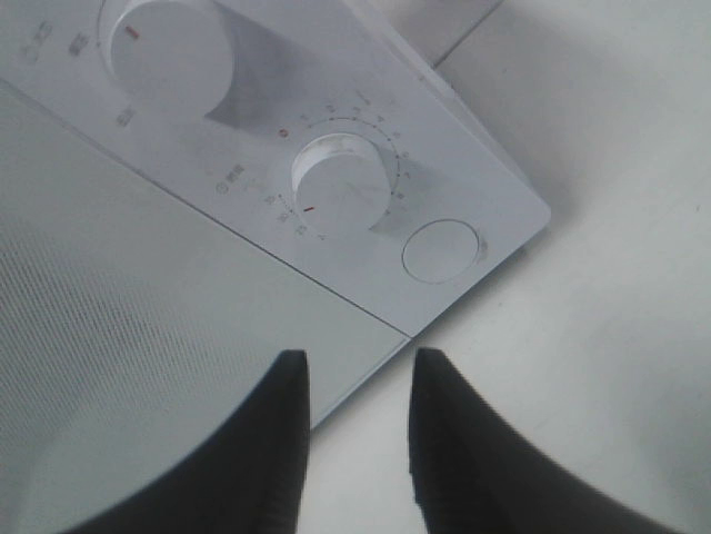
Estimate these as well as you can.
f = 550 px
- the camera and the surface at 383,377 more than 700 mm apart? Answer yes or no.
= no
- camera to the round button at 440,249 distance pls
(Unit: mm) Digits only.
= 248
- distance from the round button at 440,249 to the surface at 114,70 (mm)? Digits only.
= 147
- Measure how far the surface at 616,61 and the surface at 383,377 are from each other. (Unit: mm) Digits only.
= 211
- Is the separation between the surface at 427,305 and the camera under 160 mm? Answer yes or no.
= no
- Check whether the distance from the camera to the surface at 616,61 is below 100 mm. Answer yes or no.
= no
